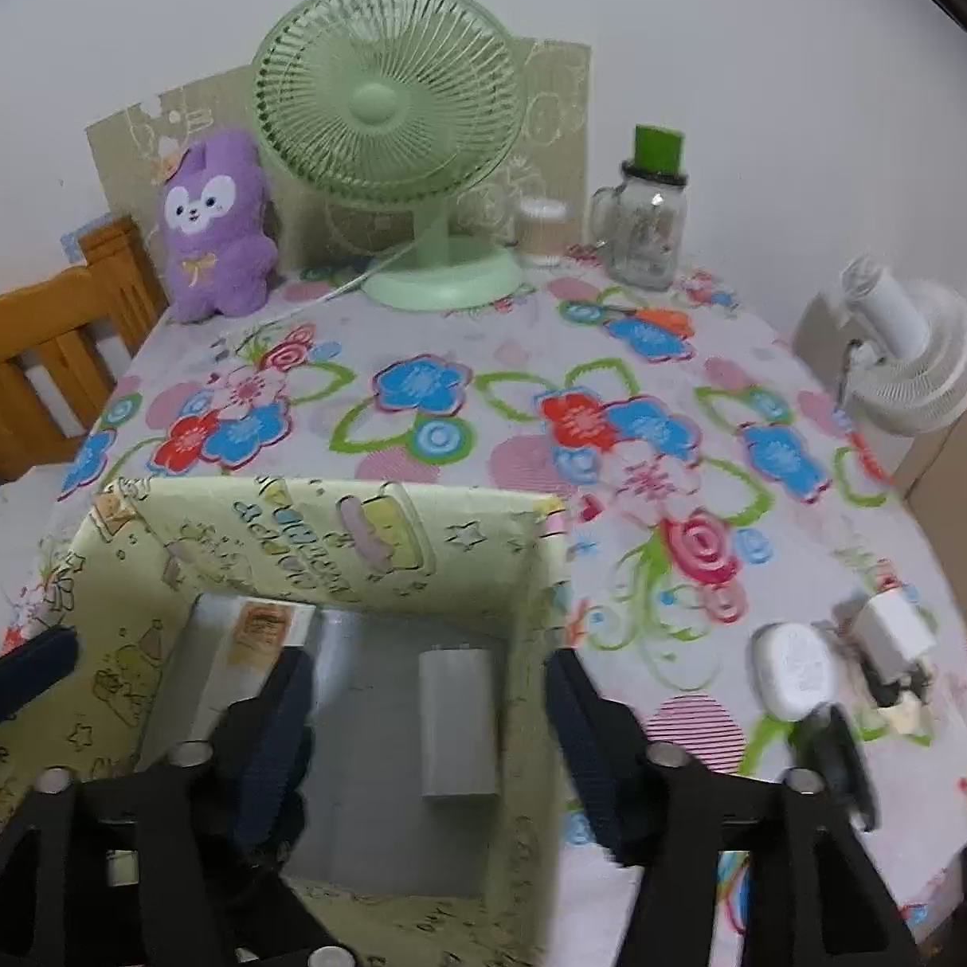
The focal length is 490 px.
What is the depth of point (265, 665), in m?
0.21
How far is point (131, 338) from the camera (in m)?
0.54
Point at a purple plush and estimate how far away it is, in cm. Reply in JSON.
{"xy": [221, 259], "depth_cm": 42.4}
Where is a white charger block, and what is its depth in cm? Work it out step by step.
Position in the image: (455, 679)
Edge pixels: (420, 723), (495, 721)
Span in pixels = sqrt((495 - 420)^2 + (723 - 721)^2) = 75 px
True span ≈ 2.7 cm
Depth = focal length * true span / span in pixels = 490 * 2.7 / 75 = 17.6 cm
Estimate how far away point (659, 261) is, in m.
0.42
